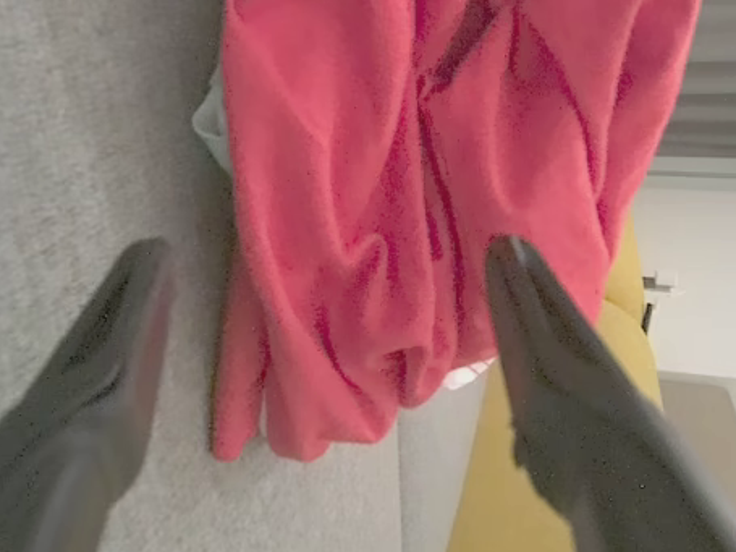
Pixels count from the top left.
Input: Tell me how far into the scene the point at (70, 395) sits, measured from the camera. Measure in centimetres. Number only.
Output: 7.9
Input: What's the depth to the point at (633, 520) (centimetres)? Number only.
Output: 7.0
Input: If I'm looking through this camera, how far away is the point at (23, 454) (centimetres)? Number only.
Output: 7.2
